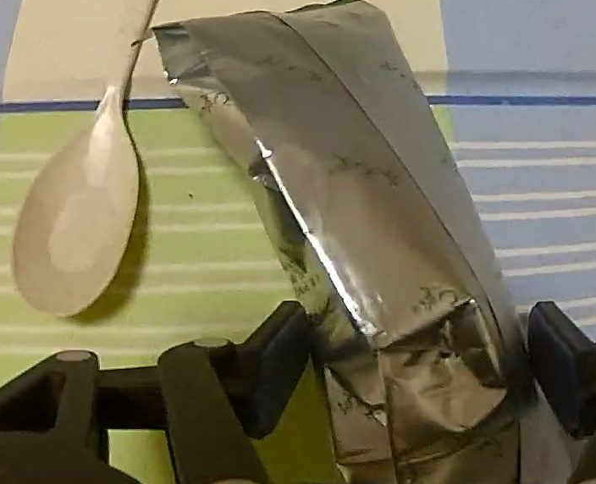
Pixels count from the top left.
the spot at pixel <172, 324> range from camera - 0.177 metres
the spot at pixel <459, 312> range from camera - 0.125 metres
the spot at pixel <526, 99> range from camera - 0.200 metres
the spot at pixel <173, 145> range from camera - 0.191 metres
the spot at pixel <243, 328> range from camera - 0.178 metres
